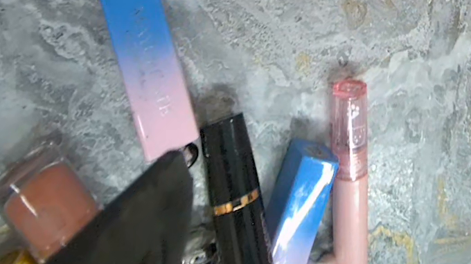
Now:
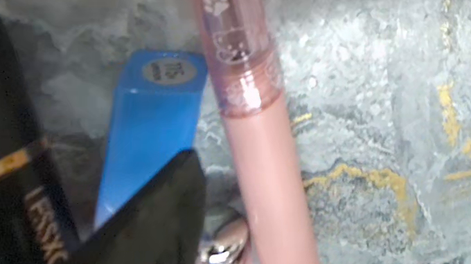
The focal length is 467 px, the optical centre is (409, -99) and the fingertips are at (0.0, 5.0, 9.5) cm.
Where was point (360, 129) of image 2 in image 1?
[393, 202]
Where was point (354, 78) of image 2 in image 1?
[395, 167]
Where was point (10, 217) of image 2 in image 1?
[247, 229]
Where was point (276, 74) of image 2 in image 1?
[366, 158]
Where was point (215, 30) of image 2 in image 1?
[350, 127]
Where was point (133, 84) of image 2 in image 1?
[304, 155]
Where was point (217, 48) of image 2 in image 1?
[350, 137]
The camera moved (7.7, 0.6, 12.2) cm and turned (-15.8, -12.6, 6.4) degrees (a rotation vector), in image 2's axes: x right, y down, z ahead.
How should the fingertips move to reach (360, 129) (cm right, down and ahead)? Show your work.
Same point in image 1: (393, 202)
Lens distortion: small
With the camera's turn undone = (393, 202) rotated by (15.8, 12.6, -6.4) degrees = (517, 43)
Disparity in x = 517 - 360 = 157 px
Pixels from centre = 517 - 409 = 108 px
Depth = (focal length * move right - pixels from centre * move ahead) / disparity = (467 * 7.7 - 108 * 12.2) / 157 = (3595.9 - 1317.6) / 157 = 2278.3 / 157 = 14.5 cm
Right of the camera ~ -1.5 cm
Down from the camera ~ 6.7 cm
Offset = (right, down, depth) - fingertips = (-1.5, 6.7, 14.5) - (0.0, 5.0, 9.5) = (-1.5, 1.7, 5.0) cm
Between the fingers? no
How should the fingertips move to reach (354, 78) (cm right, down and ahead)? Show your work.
Same point in image 1: (395, 167)
Lens distortion: small
With the camera's turn undone = (395, 167) rotated by (15.8, 12.6, -6.4) degrees = (516, 14)
Disparity in x = 516 - 354 = 162 px
Pixels from centre = 516 - 409 = 107 px
Depth = (focal length * move right - pixels from centre * move ahead) / disparity = (467 * 7.7 - 107 * 12.2) / 162 = (3595.9 - 1305.4) / 162 = 2290.5 / 162 = 14.1 cm
Right of the camera ~ -1.7 cm
Down from the camera ~ 5.0 cm
Offset = (right, down, depth) - fingertips = (-1.7, 5.0, 14.1) - (0.0, 5.0, 9.5) = (-1.7, 0.0, 4.6) cm
Between the fingers? no
